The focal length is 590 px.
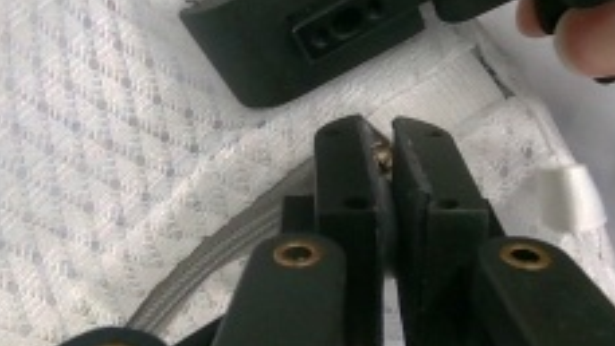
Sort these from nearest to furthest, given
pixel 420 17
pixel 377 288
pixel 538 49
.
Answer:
pixel 377 288
pixel 420 17
pixel 538 49

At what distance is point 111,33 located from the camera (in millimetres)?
128

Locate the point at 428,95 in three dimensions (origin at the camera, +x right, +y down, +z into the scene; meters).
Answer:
(0.028, -0.018, 0.135)

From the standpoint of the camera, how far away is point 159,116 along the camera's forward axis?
12.8cm

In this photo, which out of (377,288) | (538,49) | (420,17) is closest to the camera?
(377,288)

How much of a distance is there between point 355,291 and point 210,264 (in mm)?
42

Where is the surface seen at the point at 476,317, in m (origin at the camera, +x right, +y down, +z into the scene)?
(0.022, 0.019, 0.075)

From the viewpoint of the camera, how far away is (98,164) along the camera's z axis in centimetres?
12.4

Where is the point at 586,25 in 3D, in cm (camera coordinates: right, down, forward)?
(4.9, -2.6, 10.0)

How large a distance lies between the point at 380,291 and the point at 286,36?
1.91 inches

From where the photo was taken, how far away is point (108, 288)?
115mm

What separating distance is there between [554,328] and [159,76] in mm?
97

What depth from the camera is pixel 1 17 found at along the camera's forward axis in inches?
4.88

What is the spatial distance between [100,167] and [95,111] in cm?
1.2

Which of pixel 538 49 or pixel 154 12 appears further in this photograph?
pixel 538 49

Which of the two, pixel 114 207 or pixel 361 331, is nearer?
pixel 361 331

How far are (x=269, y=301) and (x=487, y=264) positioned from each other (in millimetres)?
28

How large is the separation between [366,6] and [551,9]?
0.06 metres

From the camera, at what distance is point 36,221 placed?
0.12 metres

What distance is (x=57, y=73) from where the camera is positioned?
0.409 ft

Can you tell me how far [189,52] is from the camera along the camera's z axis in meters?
0.13

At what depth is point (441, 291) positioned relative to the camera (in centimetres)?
8.2

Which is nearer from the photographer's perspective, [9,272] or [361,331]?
[361,331]
